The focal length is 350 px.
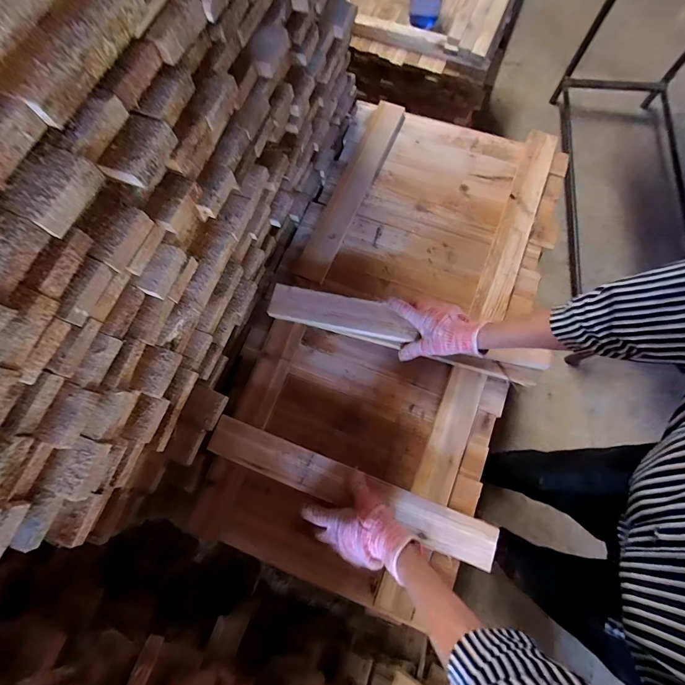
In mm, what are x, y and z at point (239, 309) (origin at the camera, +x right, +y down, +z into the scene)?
(-178, -56, 605)

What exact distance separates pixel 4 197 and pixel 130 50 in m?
0.161

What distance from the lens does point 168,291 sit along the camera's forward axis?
417 mm

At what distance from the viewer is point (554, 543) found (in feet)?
3.295

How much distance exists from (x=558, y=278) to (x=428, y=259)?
103.6 cm

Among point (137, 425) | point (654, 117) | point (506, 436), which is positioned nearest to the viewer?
point (137, 425)

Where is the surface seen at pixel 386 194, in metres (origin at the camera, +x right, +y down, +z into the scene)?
(0.097, -0.330, 0.779)

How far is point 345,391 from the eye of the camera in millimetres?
669

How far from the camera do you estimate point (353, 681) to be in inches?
25.06

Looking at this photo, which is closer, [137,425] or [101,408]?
[101,408]

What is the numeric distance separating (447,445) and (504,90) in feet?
5.696

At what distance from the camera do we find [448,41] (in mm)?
1070

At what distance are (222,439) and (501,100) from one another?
73.29 inches

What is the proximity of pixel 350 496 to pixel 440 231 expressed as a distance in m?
0.554

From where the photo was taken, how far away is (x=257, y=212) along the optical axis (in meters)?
0.600

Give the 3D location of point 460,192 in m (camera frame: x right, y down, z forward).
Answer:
(0.260, -0.331, 0.771)

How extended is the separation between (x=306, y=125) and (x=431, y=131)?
0.336 metres

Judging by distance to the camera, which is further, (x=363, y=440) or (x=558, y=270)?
(x=558, y=270)

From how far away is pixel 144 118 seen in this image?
0.324 metres

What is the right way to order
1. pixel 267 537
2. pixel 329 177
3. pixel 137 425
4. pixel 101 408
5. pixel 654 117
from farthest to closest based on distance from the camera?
pixel 654 117
pixel 329 177
pixel 267 537
pixel 137 425
pixel 101 408

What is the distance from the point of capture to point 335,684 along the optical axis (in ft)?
2.038

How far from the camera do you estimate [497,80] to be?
1.538 meters
